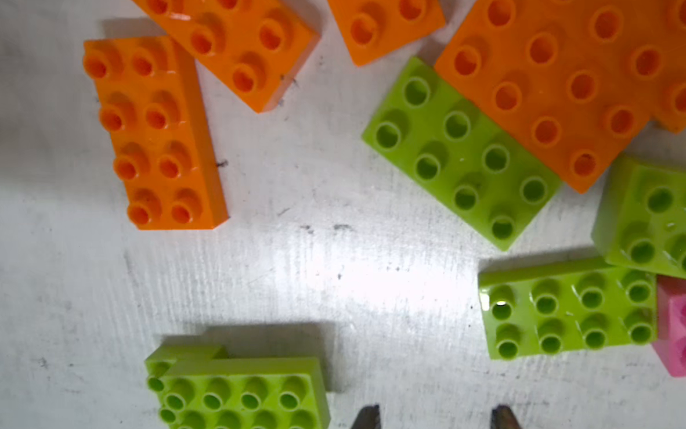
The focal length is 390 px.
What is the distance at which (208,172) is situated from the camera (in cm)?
15.8

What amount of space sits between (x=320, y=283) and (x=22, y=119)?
0.129 m

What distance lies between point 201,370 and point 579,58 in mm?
180

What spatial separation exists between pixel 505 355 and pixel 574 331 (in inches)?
1.08

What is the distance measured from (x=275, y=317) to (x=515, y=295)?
0.104 metres

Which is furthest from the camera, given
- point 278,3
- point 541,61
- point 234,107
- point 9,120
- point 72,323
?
point 72,323

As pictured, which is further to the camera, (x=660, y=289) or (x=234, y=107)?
(x=234, y=107)

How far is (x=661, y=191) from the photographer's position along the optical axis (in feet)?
0.339

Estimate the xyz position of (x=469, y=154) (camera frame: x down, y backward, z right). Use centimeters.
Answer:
(-1.9, -12.4, 4.2)

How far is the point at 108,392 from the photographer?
0.218 m

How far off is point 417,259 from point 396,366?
50mm

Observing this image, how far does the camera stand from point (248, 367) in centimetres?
17.4

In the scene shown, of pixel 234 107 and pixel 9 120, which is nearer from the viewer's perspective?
pixel 234 107

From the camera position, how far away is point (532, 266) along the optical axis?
0.137 metres

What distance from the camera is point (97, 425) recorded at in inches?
8.93

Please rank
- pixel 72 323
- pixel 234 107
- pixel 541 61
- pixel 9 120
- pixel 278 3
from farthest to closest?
pixel 72 323, pixel 9 120, pixel 234 107, pixel 278 3, pixel 541 61

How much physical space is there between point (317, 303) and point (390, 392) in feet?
0.171

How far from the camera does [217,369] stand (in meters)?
0.177

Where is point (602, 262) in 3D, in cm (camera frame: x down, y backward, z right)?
(1.6, -12.3, 9.2)

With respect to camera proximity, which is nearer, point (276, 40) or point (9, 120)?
point (276, 40)

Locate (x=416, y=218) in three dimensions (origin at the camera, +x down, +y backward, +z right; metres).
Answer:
(0.001, -0.150, 0.030)

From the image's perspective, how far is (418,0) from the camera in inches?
4.67

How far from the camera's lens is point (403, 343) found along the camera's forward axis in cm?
16.9
